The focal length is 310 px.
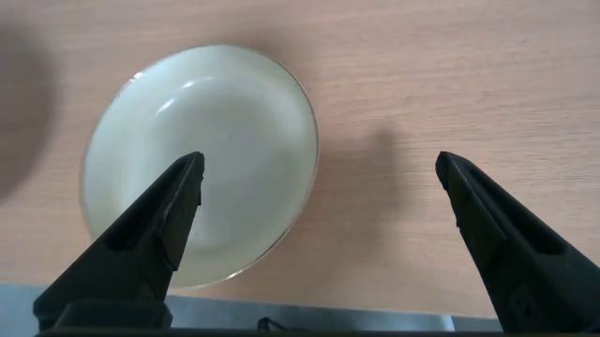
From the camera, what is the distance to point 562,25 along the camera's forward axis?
0.20 meters

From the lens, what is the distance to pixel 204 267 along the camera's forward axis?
179mm

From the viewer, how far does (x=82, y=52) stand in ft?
0.95

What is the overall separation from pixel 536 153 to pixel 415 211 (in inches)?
3.04

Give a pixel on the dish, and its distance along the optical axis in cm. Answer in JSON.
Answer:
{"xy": [246, 154], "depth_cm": 21.1}

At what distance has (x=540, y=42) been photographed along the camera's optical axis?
202mm

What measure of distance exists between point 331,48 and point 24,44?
319mm

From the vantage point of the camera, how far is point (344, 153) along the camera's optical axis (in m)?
0.20

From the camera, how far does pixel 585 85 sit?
18.6 centimetres

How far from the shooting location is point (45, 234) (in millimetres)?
219

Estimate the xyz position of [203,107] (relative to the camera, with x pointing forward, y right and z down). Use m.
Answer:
(0.224, -0.071, -0.046)

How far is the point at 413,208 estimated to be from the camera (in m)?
0.18

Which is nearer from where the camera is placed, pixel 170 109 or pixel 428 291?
pixel 428 291

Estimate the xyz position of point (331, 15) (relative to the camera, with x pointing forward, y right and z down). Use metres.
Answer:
(0.245, 0.025, -0.124)

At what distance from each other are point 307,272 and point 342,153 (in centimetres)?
7.7

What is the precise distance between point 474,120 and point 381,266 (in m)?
0.11

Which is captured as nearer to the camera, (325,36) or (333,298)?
(333,298)
